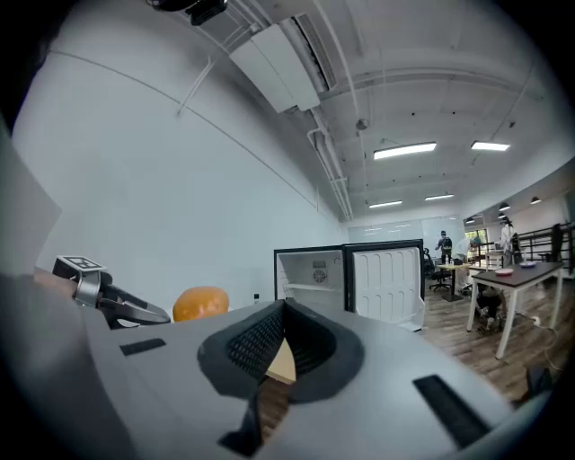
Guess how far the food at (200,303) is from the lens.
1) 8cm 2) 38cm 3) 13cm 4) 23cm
3)
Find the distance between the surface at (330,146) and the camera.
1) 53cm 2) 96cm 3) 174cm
3)
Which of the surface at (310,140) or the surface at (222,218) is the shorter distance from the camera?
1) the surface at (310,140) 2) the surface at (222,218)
2)
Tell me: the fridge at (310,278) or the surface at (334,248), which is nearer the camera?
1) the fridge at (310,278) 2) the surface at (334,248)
2)
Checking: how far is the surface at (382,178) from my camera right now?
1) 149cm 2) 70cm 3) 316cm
3)
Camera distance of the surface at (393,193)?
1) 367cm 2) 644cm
1)
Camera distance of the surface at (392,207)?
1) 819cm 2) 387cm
2)
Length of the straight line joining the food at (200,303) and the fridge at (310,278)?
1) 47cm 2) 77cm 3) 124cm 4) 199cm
2)
